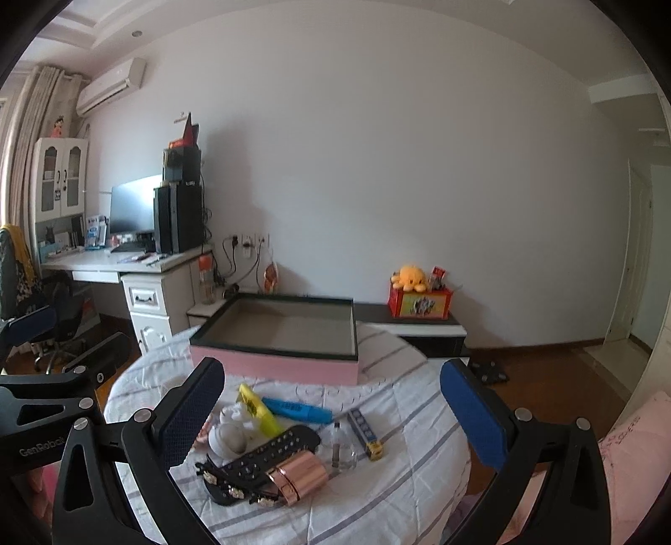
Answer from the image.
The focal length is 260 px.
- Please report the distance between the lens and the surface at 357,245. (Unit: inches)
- Looks like 56.2 in.
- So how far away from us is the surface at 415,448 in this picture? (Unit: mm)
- Maybe 254 mm.
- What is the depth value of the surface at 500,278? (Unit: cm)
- Around 144.5 cm.
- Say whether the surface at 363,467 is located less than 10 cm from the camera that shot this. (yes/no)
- no
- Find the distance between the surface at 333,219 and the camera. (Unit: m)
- I'd say 1.391 m.
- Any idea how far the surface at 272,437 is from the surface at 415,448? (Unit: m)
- About 0.173 m.
